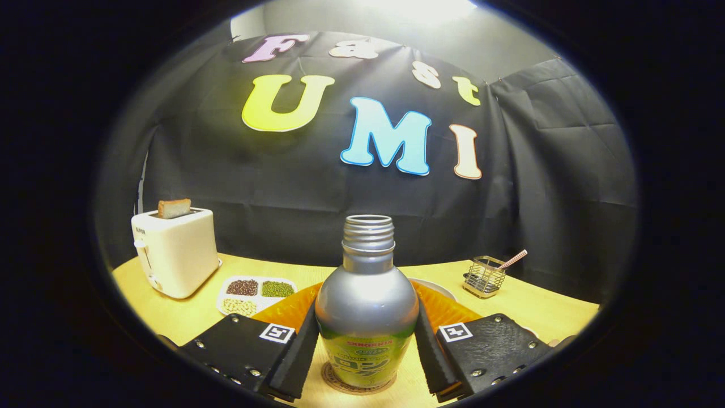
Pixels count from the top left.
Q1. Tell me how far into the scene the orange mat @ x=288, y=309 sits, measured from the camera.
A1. 0.10 m.

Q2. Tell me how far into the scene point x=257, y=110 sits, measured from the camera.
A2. 0.45 m.

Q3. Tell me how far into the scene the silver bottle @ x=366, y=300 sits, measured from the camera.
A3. 0.09 m.

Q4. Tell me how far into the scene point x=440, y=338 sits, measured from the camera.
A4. 0.06 m.

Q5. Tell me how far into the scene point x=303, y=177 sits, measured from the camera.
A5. 0.52 m.

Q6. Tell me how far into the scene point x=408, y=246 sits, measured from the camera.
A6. 0.63 m.

